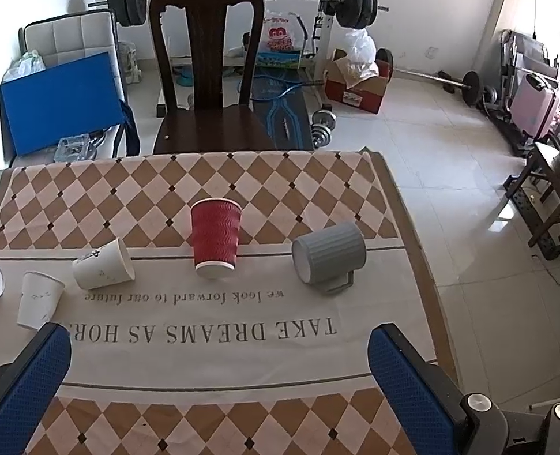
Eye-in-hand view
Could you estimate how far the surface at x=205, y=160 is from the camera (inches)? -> 29.6 in
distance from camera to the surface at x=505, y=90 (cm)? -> 241.7 cm
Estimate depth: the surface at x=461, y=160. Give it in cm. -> 212.0 cm
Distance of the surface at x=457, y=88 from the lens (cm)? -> 273.3 cm
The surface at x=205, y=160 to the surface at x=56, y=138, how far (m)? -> 0.772 m
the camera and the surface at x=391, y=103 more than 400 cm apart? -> no
